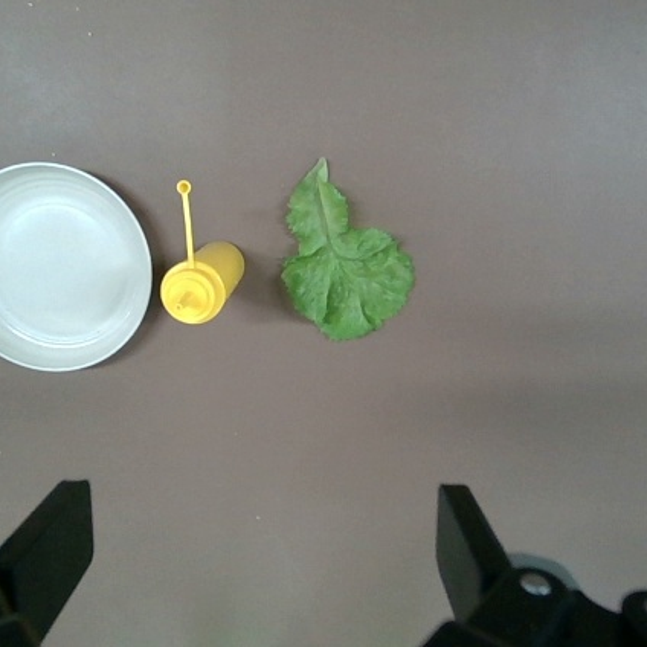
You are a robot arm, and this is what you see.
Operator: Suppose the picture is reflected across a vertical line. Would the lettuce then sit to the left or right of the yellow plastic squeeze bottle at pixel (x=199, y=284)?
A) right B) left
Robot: B
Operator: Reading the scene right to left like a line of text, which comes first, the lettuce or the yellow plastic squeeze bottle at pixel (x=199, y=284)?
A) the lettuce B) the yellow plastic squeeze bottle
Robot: A
